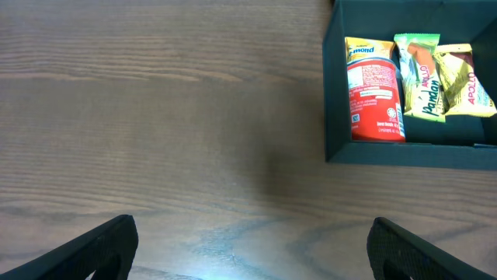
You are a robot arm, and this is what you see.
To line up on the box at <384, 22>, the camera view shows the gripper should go up.
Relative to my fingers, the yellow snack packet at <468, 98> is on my right.
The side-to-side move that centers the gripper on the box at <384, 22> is 172 millimetres right.
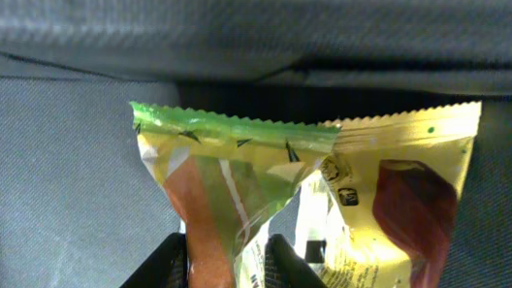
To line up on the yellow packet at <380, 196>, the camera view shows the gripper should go up.
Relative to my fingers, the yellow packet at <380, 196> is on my right.
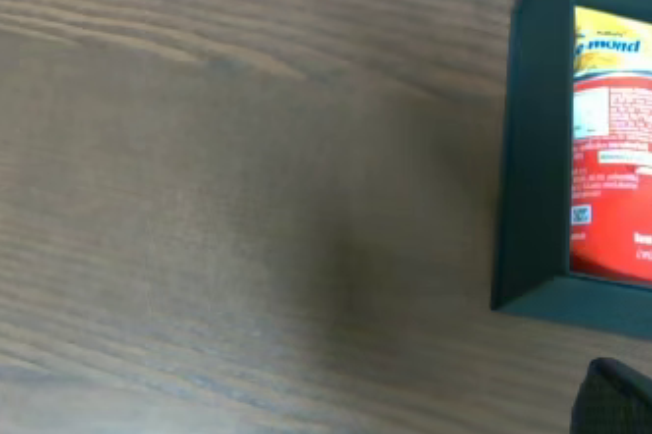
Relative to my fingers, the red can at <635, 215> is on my right.
